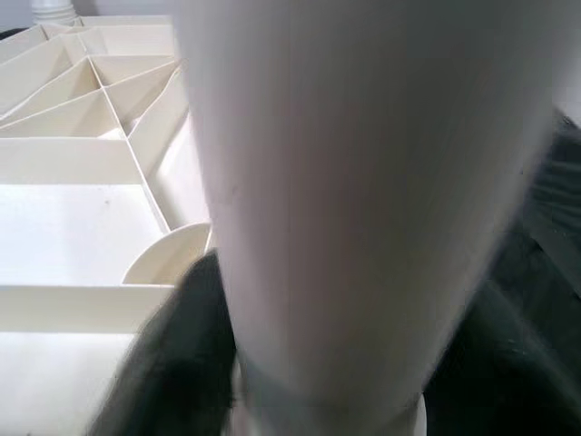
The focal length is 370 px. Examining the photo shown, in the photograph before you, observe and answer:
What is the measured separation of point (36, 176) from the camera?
0.763ft

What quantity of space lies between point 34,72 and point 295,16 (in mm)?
433

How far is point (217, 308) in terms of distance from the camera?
61 millimetres

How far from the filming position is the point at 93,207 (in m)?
0.219

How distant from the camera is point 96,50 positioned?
403mm

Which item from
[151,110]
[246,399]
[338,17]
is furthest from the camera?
[151,110]

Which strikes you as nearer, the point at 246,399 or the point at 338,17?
the point at 338,17

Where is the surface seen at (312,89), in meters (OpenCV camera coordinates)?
(0.003, -0.015, 0.043)

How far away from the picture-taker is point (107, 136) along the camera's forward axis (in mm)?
277

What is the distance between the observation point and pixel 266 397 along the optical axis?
0.061m

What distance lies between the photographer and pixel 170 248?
161mm

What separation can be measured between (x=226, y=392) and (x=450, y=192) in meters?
0.048

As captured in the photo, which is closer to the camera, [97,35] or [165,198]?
[165,198]

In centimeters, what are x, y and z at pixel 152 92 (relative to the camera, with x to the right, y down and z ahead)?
(-11.4, -10.2, 30.4)

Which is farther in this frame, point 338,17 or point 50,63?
point 50,63

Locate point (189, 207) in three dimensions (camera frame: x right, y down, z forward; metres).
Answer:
(-0.056, -0.004, 0.204)

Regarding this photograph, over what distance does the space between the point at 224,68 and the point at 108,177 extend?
216 mm

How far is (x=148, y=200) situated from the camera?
0.217 meters

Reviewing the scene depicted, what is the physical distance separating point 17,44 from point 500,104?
495 mm

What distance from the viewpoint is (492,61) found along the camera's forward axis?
4.3cm

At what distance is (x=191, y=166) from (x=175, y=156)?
0.017 meters

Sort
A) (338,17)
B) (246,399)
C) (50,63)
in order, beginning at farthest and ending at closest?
(50,63)
(246,399)
(338,17)
